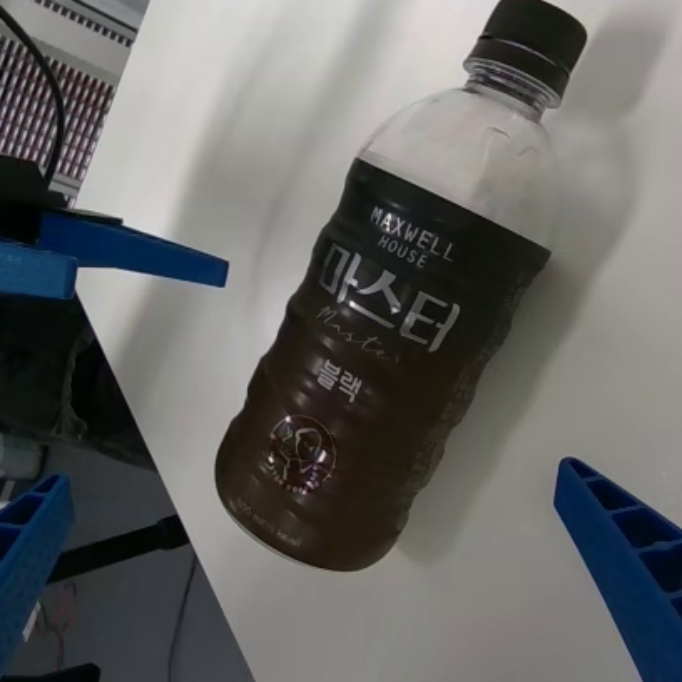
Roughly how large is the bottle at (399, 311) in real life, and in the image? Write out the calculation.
Physical span ≈ 18.2 cm
Edge pixels: (279, 552), (552, 6)
Apparent span = √((552 - 279)² + (552 - 6)²) = 610 px
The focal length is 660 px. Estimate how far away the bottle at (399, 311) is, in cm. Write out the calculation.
Distance = focal length · physical span / apparent span = 660 · 18.2 / 610 = 19.7 cm
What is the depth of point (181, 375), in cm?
43.8
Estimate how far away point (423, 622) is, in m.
0.22
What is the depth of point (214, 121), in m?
0.52
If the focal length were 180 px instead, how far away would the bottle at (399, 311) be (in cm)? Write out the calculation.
Distance = focal length · physical span / apparent span = 180 · 18.2 / 610 = 5.4 cm
